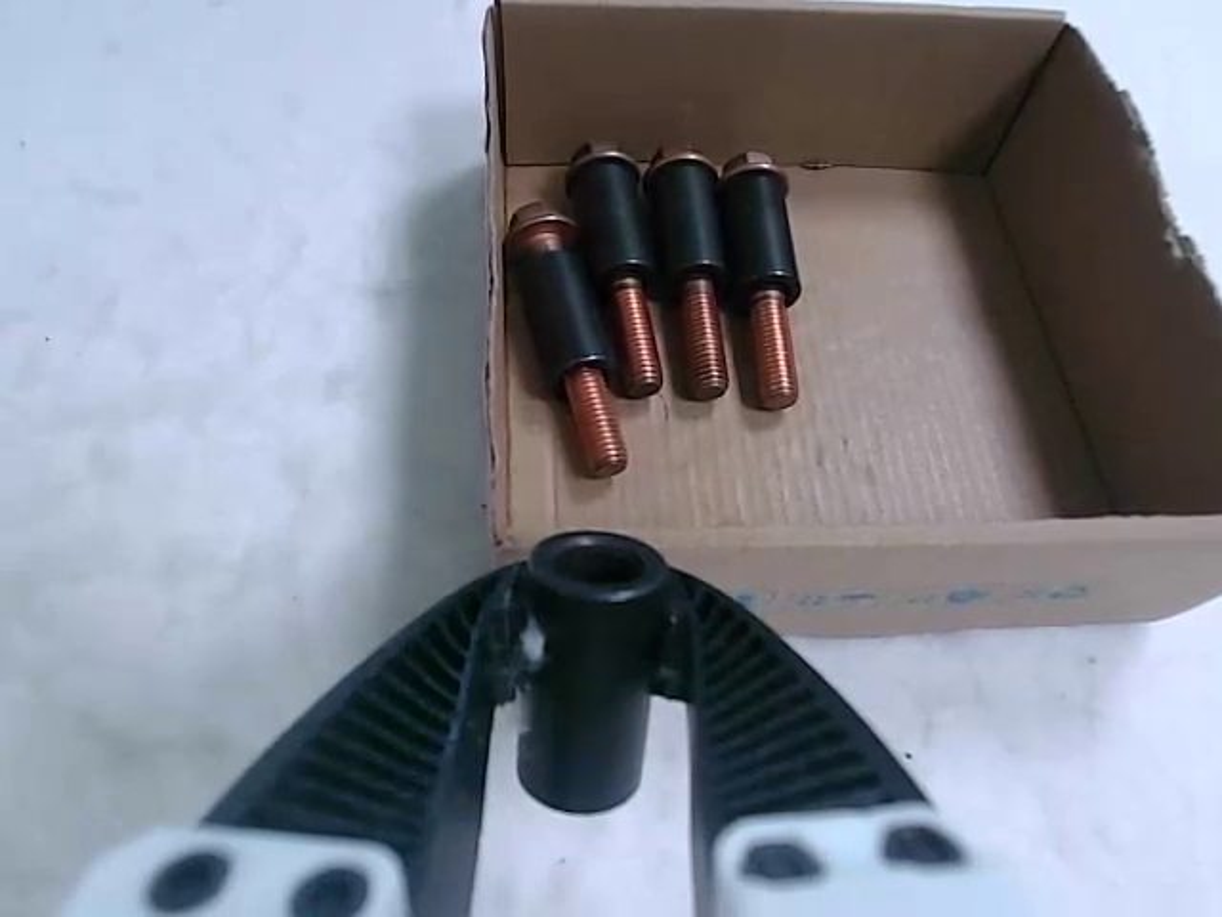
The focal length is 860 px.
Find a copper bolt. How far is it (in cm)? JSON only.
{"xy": [770, 314], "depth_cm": 21.7}
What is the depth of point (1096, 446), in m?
0.22
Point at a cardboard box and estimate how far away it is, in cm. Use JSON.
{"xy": [995, 457], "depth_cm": 21.4}
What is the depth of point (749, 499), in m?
0.20
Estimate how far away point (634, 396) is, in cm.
21.1
